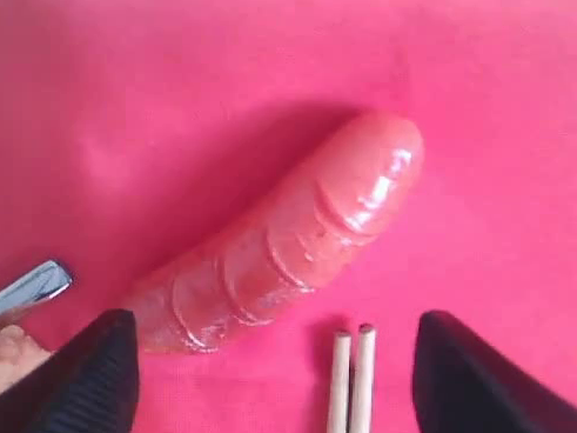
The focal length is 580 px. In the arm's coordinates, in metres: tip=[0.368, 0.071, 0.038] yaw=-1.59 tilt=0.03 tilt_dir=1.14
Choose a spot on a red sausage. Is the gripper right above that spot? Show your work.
Red sausage: pixel (288, 246)
Going straight down, the gripper lands at: (282, 294)
Gap right in the picture ≈ 0.002 m
Gap up in the picture ≈ 0.013 m
Picture right, in the arm's axes = (cos(yaw), sin(yaw)) = (cos(-1.59), sin(-1.59)) = (-0.019, -1.000)
Picture up, in the arm's axes = (-sin(yaw), cos(yaw)) = (1.000, -0.019)
Move = gap right × picture right + gap up × picture up = 0.002 × (-0.019, -1.000) + 0.013 × (1.000, -0.019) = (0.013, -0.002) m
Target = tip + move = (0.368, 0.071) + (0.013, -0.002) = (0.381, 0.069) m
Distance to move = √(0.013² + (-0.002)²) = 0.013 m
Lined up (within 0.02 m)? 0.013 < 0.02, so yes
